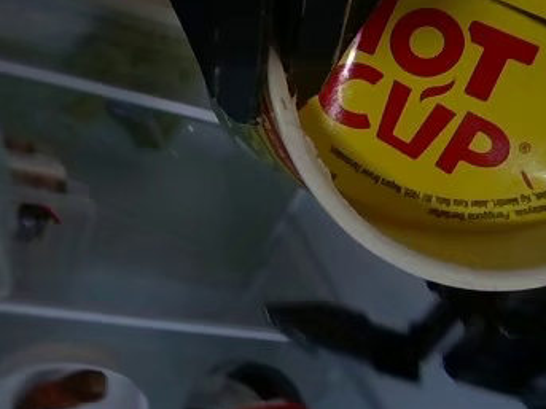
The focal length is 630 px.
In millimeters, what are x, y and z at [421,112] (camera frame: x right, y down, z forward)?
(26, -16, 114)

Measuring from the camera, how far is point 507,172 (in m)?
0.12

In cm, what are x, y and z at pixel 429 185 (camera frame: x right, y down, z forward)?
(2.8, -0.3, 11.7)

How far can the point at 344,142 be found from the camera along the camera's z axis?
0.12 m

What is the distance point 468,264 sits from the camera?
0.356 ft

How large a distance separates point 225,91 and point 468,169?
2.12 inches

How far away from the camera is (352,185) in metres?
0.12

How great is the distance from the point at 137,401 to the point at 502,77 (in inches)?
18.72

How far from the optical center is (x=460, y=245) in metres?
0.11

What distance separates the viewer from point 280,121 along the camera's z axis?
8.9cm

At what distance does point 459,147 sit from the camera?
0.378 ft

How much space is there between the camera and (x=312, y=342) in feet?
0.88

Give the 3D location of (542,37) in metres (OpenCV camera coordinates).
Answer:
(0.045, -0.028, 0.109)

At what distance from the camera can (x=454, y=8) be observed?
0.11m
